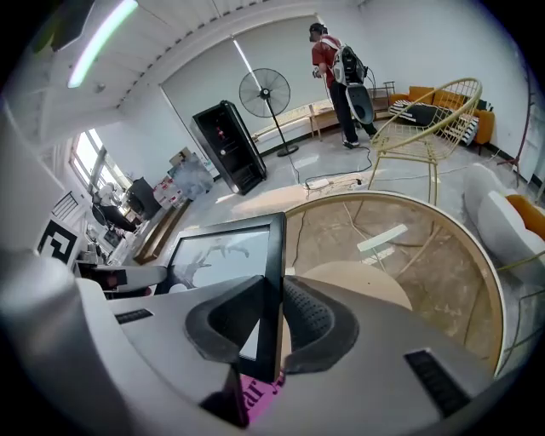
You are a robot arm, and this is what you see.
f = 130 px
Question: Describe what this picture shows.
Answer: A tilted fisheye view from a gripper shows a dark-framed picture held over a round glass table in a bright, white-walled room with chairs, a standing fan and a person wearing a backpack.

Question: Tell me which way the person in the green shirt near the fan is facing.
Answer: The shirt of the person near the fan is red, not green, and they are turned mostly away from the camera.

Question: Please tell me the depth of the spot at pixel (x=317, y=140) as seen from the camera.
Answer: 2.08 m

Question: Answer this for the image: the fan @ (x=262, y=94) closer to the camera than the spot at pixel (x=321, y=134)?
Answer: yes

Question: What's the depth to the spot at pixel (x=224, y=169)?
Answer: 1.36 m

Question: Depth reading at the spot at pixel (x=376, y=122)?
Answer: 1.76 m

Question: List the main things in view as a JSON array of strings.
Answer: ["gripper", "framed picture", "round glass table", "wire-style chair", "standing fan", "black cabinet", "person with a backpack", "window", "ceiling light", "black-and-white square marker"]

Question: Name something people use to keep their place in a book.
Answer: A bookmark

